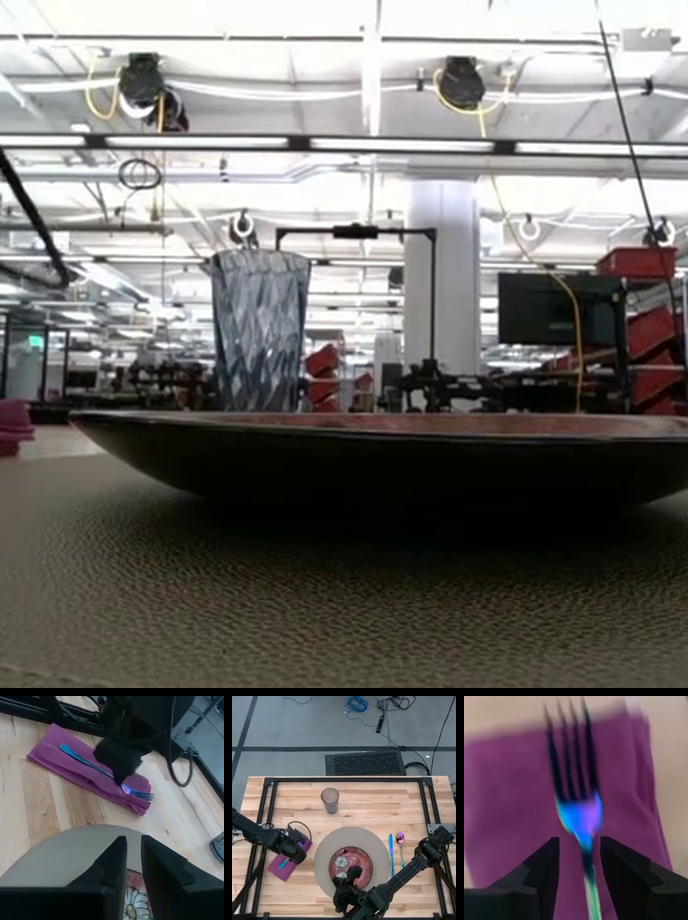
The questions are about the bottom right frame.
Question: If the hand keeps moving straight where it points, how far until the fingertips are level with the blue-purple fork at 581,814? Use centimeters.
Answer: 1.5

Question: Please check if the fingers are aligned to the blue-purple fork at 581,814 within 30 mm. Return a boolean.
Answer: True

